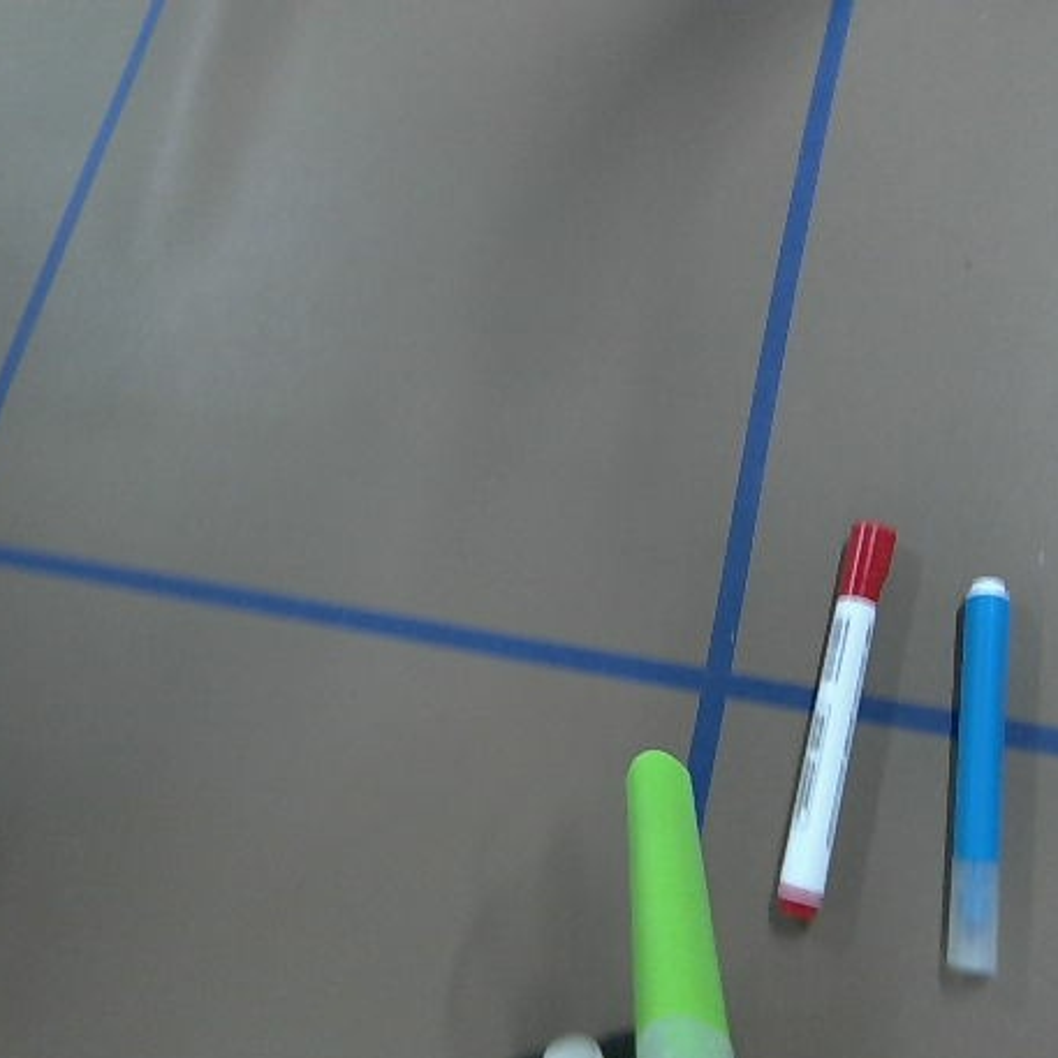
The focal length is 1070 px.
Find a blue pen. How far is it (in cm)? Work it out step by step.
Pixel: (985, 614)
Edges: (971, 973), (986, 577)
Span in pixels = √((986 − 971)² + (973 − 577)²) = 396 px
Physical span ≈ 13.6 cm
Depth = focal length × physical span / span in pixels = 1070 × 13.6 / 396 = 36.7 cm
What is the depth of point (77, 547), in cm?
51.4
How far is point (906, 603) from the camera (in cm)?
40.4
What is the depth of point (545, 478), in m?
0.46
